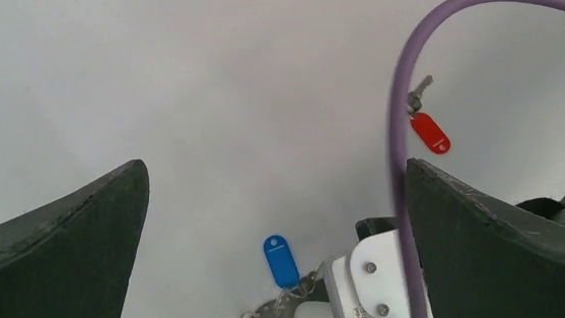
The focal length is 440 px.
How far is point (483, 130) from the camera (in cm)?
43.9
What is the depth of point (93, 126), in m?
0.452
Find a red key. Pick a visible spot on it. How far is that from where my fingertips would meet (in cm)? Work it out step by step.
Where the fingertips would meet: pixel (275, 167), depth ~ 14.9 cm
Red key: pixel (422, 123), depth ~ 43.9 cm
Ahead = object depth - fingertip depth = 43.9 - 14.9 = 29.0 cm
Right of the fingertips ~ 14.5 cm
Down from the fingertips ~ -1.0 cm
Total distance = sqrt(ahead**2 + right**2 + down**2) = sqrt(29.0**2 + 14.5**2 + (-1.0)**2) = 32.4 cm
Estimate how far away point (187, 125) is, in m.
0.449
